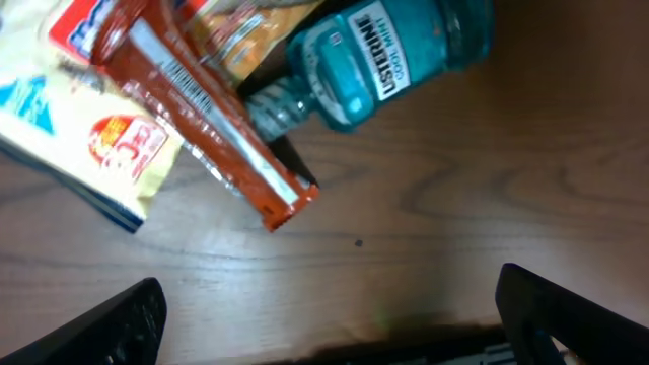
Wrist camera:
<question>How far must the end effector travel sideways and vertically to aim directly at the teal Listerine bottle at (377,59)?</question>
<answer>34 mm to the right and 55 mm up</answer>
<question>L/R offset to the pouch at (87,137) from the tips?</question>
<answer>128 mm to the left</answer>
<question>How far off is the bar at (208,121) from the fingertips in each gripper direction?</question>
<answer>64 mm to the left, 25 mm up and 109 mm forward</answer>
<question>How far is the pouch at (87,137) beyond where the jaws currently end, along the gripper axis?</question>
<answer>~100 mm</answer>
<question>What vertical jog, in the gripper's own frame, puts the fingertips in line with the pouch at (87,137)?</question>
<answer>19 mm up</answer>
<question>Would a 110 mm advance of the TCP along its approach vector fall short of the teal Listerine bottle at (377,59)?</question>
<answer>Yes</answer>
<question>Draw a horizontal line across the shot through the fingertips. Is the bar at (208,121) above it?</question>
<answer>Yes</answer>
